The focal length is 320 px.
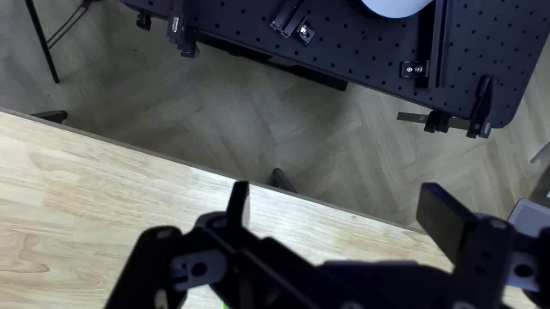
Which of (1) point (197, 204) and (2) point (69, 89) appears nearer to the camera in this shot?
(1) point (197, 204)

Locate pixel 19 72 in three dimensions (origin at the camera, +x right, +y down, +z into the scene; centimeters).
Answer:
(-90.6, -29.6, 111.3)

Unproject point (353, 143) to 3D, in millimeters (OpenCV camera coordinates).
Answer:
(340, -58, 1377)

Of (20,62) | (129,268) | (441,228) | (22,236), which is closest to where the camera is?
(129,268)

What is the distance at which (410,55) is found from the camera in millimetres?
560

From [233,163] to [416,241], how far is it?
2.630 ft

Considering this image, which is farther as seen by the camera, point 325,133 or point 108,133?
point 325,133

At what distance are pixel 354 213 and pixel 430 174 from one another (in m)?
1.009

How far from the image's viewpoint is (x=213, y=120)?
125.4 cm

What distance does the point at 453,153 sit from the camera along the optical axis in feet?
4.860

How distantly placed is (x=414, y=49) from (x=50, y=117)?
113.9 centimetres

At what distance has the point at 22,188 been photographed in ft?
1.692

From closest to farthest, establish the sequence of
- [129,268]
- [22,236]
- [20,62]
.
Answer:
[129,268] → [22,236] → [20,62]

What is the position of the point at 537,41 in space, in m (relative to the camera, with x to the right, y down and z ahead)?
(0.490, -0.215, 0.591)

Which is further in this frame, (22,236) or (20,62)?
(20,62)

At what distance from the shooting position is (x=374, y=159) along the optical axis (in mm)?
1410

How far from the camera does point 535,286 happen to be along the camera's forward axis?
0.371 feet

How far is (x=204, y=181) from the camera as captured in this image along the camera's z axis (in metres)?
0.565

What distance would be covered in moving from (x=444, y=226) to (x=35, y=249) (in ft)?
2.117

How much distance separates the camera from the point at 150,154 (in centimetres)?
54.1

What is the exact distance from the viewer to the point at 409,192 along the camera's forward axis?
147.1cm

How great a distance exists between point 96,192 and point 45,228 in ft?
0.342

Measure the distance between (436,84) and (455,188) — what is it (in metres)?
1.141
